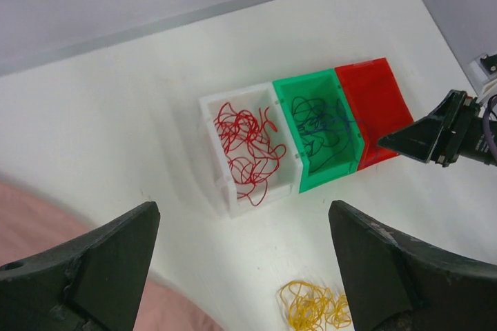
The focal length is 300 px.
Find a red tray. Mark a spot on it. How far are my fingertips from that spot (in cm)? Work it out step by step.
Where the fingertips would meet: pixel (243, 203), depth ≈ 14.9 cm
Red tray: pixel (379, 108), depth ≈ 57.4 cm
Forward = object depth − fingertip depth = 57.4 − 14.9 = 42.5 cm
Right of the fingertips ≈ 25.7 cm
Down from the fingertips ≈ -13.0 cm
Distance = √(forward² + right² + down²) = √(42.5² + 25.7² + (-13.0)²) = 51.3 cm
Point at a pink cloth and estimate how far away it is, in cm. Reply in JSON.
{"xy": [7, 225], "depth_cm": 37.6}
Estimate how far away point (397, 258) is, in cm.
8.1
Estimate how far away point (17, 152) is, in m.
0.414
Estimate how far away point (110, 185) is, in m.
0.440
